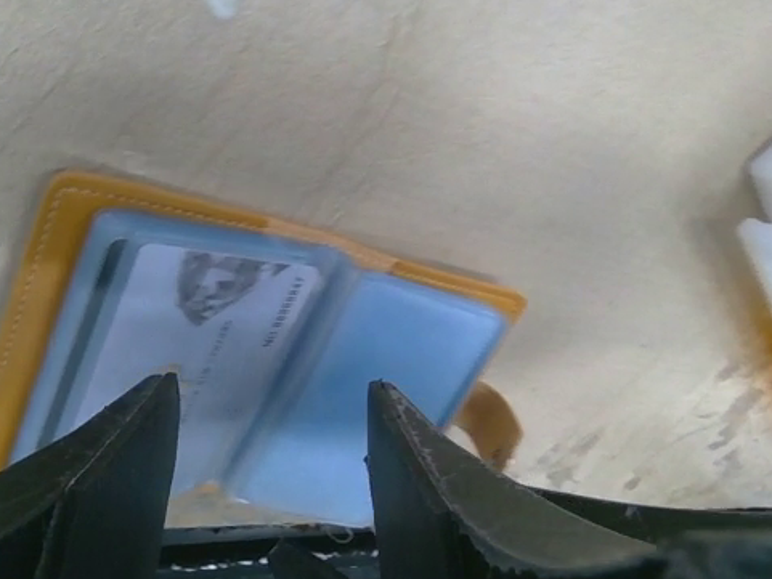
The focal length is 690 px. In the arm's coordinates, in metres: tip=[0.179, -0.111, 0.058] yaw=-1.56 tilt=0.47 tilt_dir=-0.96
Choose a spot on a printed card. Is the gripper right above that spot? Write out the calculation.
Printed card: at (215, 329)
Spot straight below the gripper: (215, 290)
Offset right in the picture ≈ 0.000 m
Offset up in the picture ≈ -0.013 m
Picture right, in the arm's axes = (cos(yaw), sin(yaw)) = (cos(-1.56), sin(-1.56)) = (0.011, -1.000)
Picture up, in the arm's axes = (-sin(yaw), cos(yaw)) = (1.000, 0.011)
Move = offset right × picture right + offset up × picture up = 0.000 × (0.011, -1.000) + (-0.013) × (1.000, 0.011) = (-0.013, 0.000) m
New position = tip + move = (0.179, -0.111) + (-0.013, 0.000) = (0.166, -0.111) m
Distance to move = √((-0.013)² + 0.000²) = 0.013 m
Lined up (within 0.02 m)? 0.013 < 0.02, so yes
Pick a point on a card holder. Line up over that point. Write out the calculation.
Card holder: at (259, 353)
Spot straight below the gripper: (215, 290)
Offset right in the picture ≈ 0.012 m
Offset up in the picture ≈ -0.025 m
Picture right, in the arm's axes = (cos(yaw), sin(yaw)) = (cos(-1.56), sin(-1.56)) = (0.011, -1.000)
Picture up, in the arm's axes = (-sin(yaw), cos(yaw)) = (1.000, 0.011)
Move = offset right × picture right + offset up × picture up = 0.012 × (0.011, -1.000) + (-0.025) × (1.000, 0.011) = (-0.025, -0.012) m
New position = tip + move = (0.179, -0.111) + (-0.025, -0.012) = (0.154, -0.123) m
Distance to move = √((-0.025)² + (-0.012)²) = 0.028 m
Lined up to begin with (within 0.02 m)? 0.028 ≥ 0.02, so no
